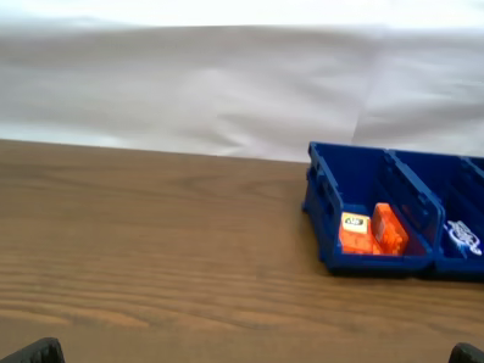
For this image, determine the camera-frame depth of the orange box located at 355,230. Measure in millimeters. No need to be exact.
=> 407
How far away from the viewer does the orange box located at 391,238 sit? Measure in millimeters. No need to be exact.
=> 390
